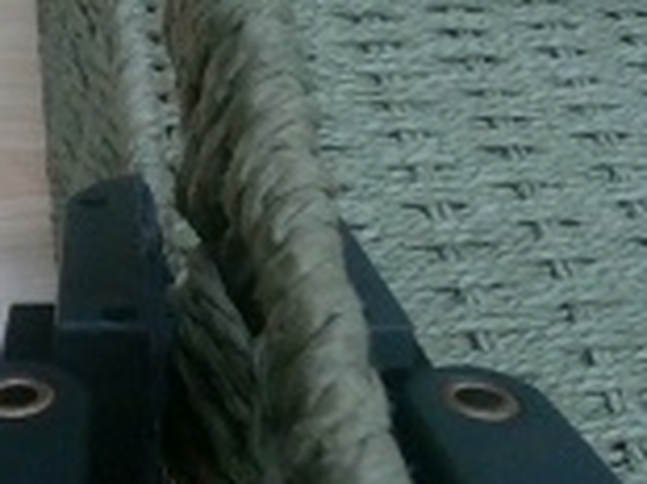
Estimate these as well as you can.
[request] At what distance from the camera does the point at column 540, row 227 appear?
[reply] 21 centimetres
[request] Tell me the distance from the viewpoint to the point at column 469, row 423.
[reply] 7 centimetres
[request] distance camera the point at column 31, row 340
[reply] 8 centimetres
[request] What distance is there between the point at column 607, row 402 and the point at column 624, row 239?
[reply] 4 centimetres
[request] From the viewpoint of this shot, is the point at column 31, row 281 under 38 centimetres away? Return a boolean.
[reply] true
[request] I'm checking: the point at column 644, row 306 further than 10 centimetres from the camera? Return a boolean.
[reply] true
